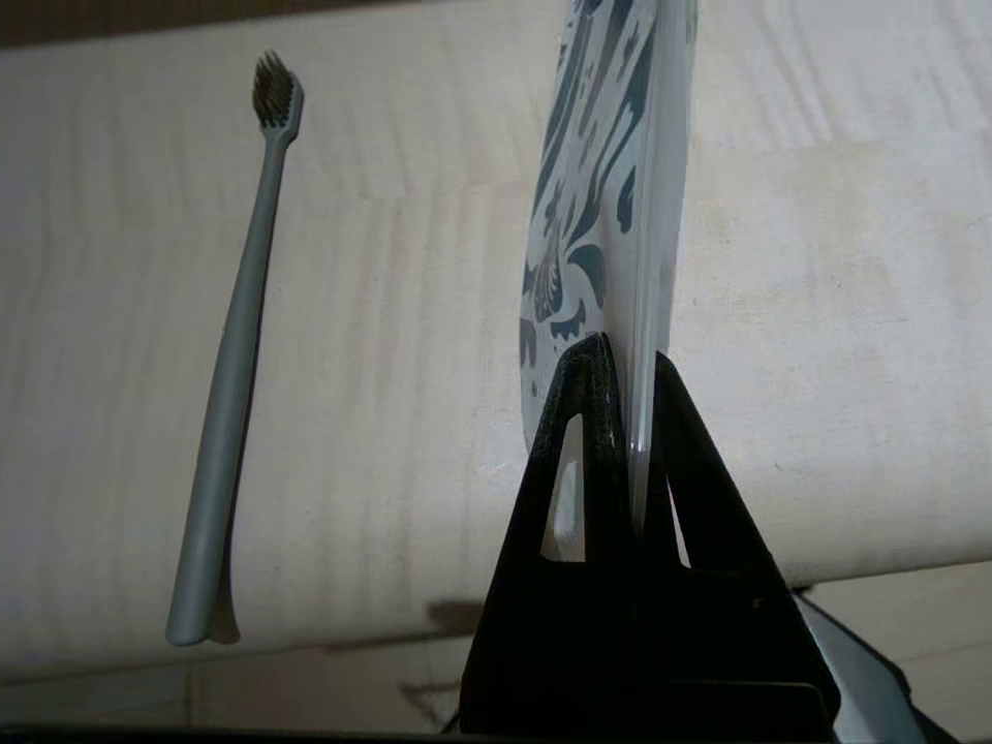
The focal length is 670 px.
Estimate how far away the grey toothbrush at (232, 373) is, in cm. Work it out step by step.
Physical span ~ 17.7 cm
Opposite edges: (190, 644), (282, 64)
Span in the image = sqrt((282 - 190)**2 + (644 - 64)**2) = 587 px
Depth = focal length * physical span / span in the image = 670 * 17.7 / 587 = 20.2 cm
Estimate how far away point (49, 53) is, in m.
0.233
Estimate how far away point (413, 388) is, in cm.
19.7
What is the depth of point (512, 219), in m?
0.210
